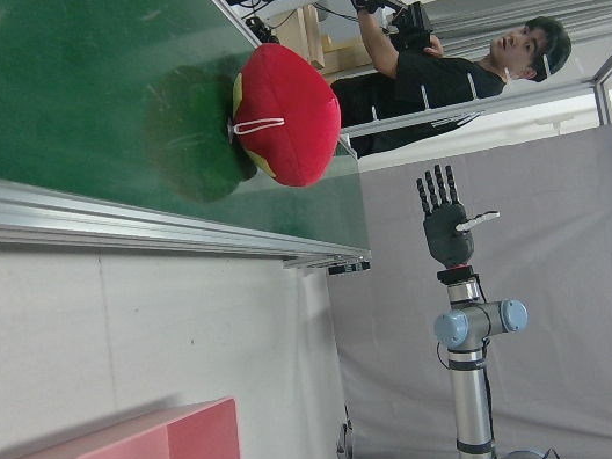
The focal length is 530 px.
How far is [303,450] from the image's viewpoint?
1.27 meters

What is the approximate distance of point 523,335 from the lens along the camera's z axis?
5.383 ft

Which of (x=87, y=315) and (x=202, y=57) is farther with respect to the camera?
(x=87, y=315)

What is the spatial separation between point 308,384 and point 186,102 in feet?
3.56

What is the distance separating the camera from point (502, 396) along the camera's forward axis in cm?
164.8

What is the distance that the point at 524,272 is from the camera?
165.0 cm

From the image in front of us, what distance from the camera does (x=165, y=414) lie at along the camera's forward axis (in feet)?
2.06

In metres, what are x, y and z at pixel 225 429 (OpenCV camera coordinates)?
(-0.106, 0.263, 0.703)

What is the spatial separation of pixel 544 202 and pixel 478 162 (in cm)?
23.4

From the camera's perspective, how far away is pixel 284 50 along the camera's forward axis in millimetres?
580

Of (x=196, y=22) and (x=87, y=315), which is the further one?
(x=87, y=315)

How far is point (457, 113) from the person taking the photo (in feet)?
5.58

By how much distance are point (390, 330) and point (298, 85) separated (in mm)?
1311

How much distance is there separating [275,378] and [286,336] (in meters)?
0.15

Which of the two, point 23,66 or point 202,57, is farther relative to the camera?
point 202,57

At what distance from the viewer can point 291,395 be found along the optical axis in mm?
1260

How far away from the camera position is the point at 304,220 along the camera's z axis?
83.2 centimetres

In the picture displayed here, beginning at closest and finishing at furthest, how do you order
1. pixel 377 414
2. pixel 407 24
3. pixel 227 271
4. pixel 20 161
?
pixel 20 161 < pixel 227 271 < pixel 377 414 < pixel 407 24

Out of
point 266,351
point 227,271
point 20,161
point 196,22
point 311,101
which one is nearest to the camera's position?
point 20,161

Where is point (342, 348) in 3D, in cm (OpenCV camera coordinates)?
(12.3, 40.0, 179.7)

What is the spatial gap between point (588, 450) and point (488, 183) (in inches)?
33.52

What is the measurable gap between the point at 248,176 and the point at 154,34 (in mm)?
206

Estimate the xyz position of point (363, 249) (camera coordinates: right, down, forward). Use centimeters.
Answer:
(14.6, 5.2, 135.7)
